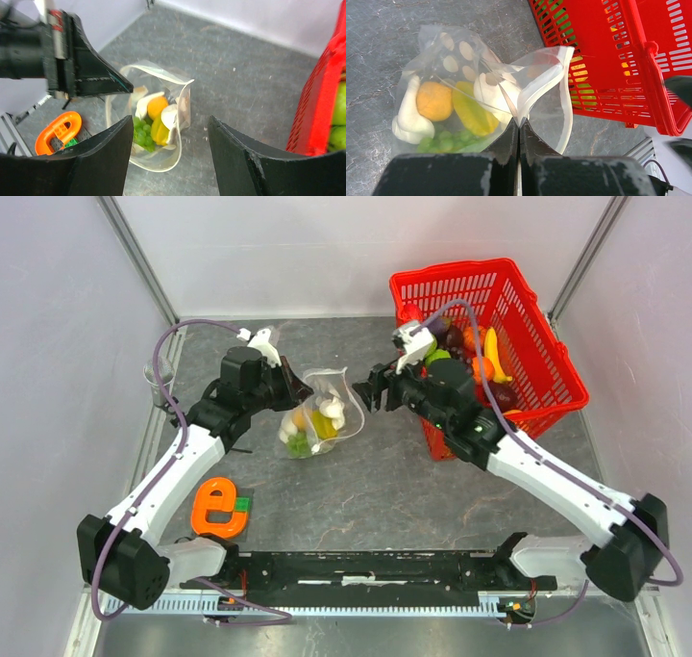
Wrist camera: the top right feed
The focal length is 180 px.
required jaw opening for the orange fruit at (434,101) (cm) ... 5.5
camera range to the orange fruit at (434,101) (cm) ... 28.8
